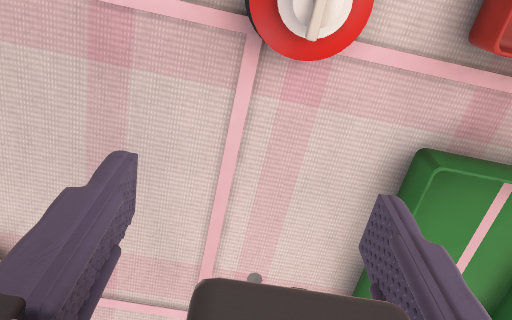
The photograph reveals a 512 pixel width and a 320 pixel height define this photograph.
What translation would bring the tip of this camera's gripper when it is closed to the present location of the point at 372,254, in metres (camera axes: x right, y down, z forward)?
(0.046, 0.019, -0.007)

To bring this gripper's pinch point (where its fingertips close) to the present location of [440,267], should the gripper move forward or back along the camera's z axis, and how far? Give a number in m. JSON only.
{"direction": "back", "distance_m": 0.040}

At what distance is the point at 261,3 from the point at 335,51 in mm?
73

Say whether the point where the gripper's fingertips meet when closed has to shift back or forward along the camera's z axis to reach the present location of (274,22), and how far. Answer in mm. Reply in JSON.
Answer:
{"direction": "forward", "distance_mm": 151}

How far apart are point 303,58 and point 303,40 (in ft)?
0.057

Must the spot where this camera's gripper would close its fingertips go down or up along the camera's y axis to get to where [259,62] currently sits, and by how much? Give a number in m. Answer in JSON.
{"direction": "up", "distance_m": 0.114}

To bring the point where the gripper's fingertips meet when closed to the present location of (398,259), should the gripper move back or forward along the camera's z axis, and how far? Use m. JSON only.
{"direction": "back", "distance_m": 0.034}

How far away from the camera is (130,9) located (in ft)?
1.183

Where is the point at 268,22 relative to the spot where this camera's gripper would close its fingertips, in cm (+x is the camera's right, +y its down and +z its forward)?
(1.0, -12.8, 15.2)

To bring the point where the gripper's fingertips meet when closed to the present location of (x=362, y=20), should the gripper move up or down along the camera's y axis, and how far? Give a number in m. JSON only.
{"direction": "up", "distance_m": 0.130}

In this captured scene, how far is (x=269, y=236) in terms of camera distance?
0.479m

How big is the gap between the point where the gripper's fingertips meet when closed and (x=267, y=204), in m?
0.303

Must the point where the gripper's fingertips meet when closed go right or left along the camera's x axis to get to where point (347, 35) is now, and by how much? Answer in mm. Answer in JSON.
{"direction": "right", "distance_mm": 75}

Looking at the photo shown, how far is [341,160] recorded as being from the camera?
0.431m

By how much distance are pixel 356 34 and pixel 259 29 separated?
0.263ft

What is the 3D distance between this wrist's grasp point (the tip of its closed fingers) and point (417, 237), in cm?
6.2

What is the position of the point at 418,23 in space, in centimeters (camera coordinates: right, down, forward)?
(15.3, -12.9, 36.5)

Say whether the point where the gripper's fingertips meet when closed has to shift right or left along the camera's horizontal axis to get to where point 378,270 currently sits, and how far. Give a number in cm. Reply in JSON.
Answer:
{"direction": "right", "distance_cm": 4.6}

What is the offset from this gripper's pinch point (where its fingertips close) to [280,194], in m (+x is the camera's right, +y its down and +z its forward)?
(0.029, 0.023, 0.294)

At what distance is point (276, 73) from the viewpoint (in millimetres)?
387
